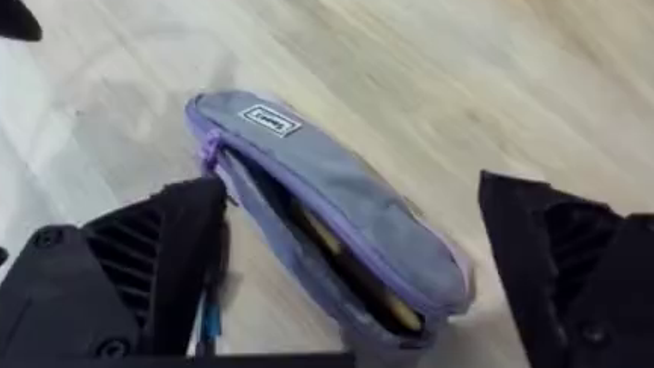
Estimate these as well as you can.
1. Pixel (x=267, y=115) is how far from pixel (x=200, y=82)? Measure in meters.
0.122 m or so.
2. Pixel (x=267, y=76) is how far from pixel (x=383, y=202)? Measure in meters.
0.172 m or so.
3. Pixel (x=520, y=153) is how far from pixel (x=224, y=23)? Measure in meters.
0.264 m or so.
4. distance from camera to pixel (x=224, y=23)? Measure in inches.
The depth is 18.3 in.
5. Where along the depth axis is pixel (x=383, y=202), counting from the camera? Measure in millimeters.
324 mm from the camera.
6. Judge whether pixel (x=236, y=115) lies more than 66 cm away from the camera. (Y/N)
N.
